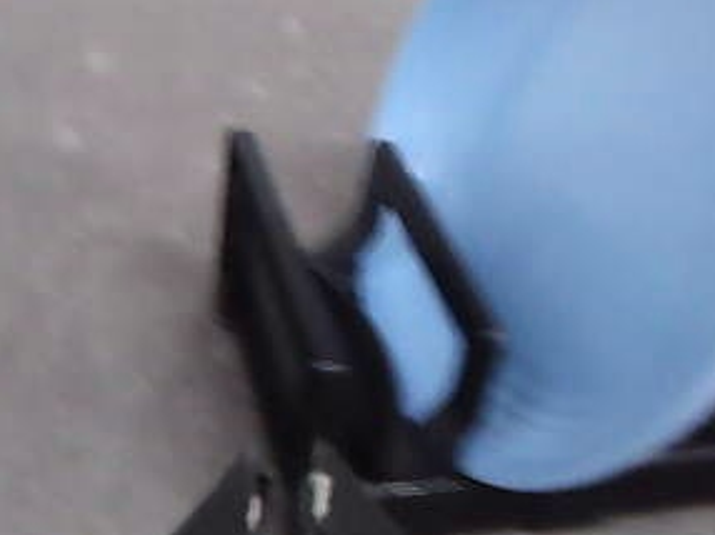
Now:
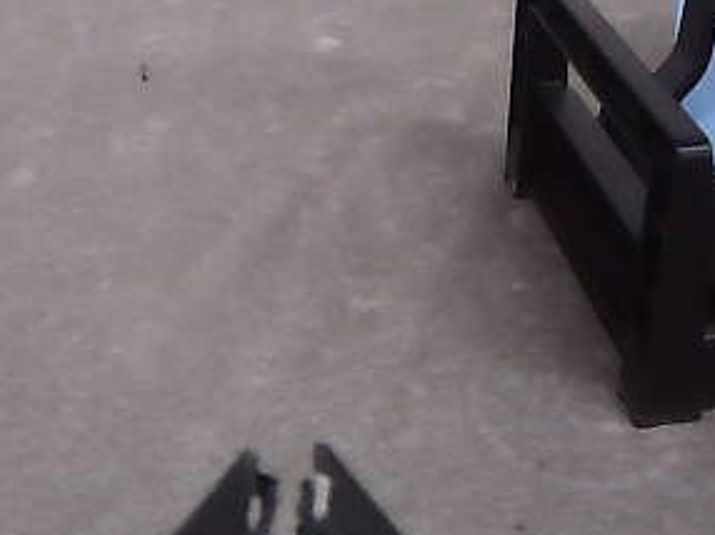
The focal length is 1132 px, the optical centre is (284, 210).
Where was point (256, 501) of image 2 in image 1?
on the gripper
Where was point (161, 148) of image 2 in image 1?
out of view
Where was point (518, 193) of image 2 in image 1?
[223, 325]
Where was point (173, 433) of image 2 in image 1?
out of view
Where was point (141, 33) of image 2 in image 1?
out of view
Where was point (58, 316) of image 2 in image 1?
out of view
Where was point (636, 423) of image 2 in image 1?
out of view
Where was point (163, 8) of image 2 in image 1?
out of view
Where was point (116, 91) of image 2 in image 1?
out of view
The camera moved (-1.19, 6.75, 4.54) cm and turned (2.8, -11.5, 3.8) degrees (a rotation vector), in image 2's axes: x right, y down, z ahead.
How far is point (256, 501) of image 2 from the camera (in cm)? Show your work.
Same point in image 1: it moves with the camera, so can't triangulate
Depth ≈ 10.9 cm
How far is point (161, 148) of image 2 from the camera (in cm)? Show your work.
Same point in image 1: out of view, so can't triangulate
Depth ≈ 41.5 cm
